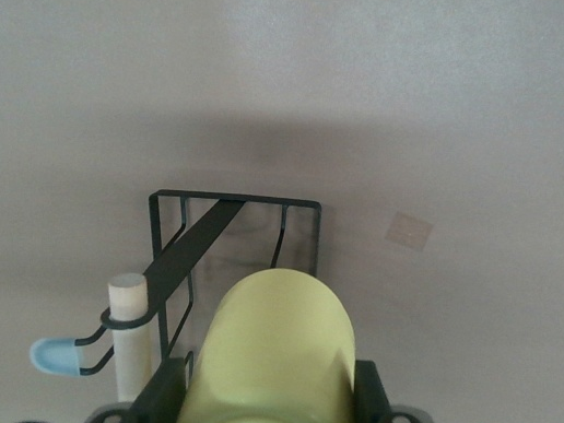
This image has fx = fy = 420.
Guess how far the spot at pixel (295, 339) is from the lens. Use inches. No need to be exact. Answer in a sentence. Relative to the camera, the spot at pixel (295, 339) sits at a depth of 5 in.
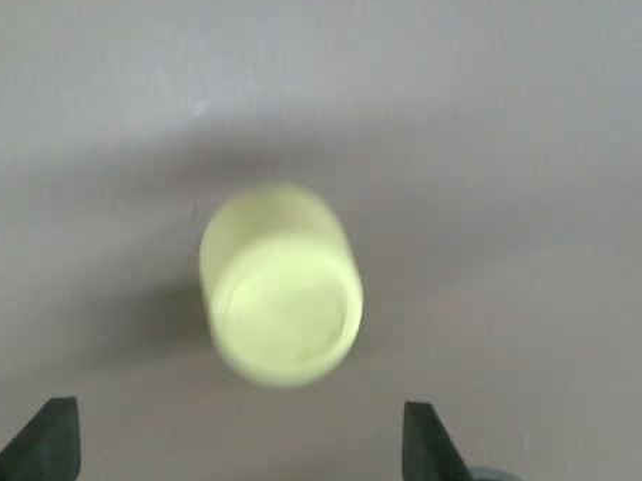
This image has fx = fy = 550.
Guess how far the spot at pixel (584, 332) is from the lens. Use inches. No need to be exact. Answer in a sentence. Relative to the camera, the spot at pixel (584, 332) sits at a depth of 13 in.
